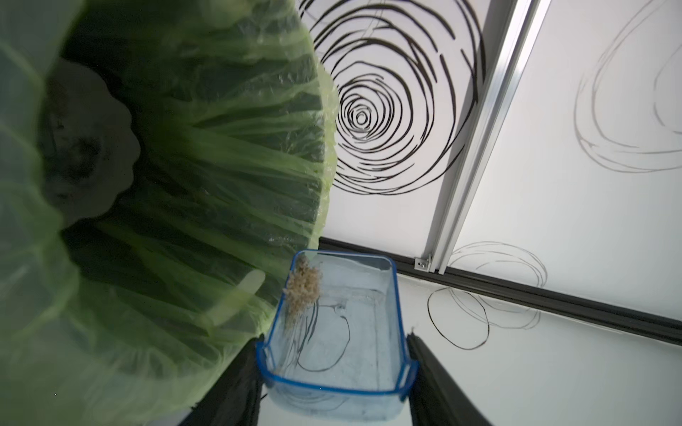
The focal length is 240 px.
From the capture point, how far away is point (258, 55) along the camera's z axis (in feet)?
0.517

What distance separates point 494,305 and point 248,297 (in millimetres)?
527

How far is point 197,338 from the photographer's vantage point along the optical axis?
0.415 ft

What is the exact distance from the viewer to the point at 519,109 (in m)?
0.309

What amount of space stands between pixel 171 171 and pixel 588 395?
67.2 cm

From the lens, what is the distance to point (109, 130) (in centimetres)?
23.5

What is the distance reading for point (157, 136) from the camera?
0.790ft

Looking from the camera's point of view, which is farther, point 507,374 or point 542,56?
point 507,374

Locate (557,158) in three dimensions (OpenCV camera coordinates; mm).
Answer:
(312, -70, 331)

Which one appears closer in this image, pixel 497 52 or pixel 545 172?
pixel 497 52

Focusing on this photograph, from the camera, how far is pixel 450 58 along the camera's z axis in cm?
30.5

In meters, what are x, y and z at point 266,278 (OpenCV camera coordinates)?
(-0.056, 0.051, 0.199)

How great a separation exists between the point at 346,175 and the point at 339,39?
213 millimetres

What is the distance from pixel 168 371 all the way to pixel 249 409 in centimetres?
4.6

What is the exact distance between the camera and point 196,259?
0.199 meters

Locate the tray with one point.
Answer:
[333, 369]

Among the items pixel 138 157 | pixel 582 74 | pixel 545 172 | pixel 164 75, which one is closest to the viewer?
pixel 164 75

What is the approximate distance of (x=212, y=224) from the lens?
0.228 meters
